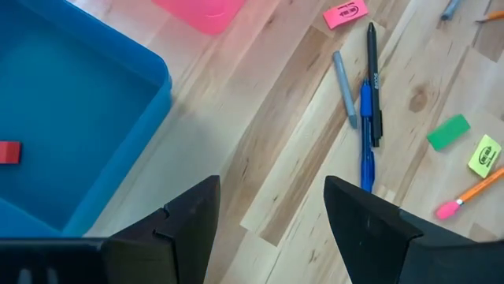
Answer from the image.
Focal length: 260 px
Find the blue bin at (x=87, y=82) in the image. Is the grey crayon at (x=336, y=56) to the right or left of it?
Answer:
right
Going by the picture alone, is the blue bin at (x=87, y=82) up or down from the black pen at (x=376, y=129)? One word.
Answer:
up
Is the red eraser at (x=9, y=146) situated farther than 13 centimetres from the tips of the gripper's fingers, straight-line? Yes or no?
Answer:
yes
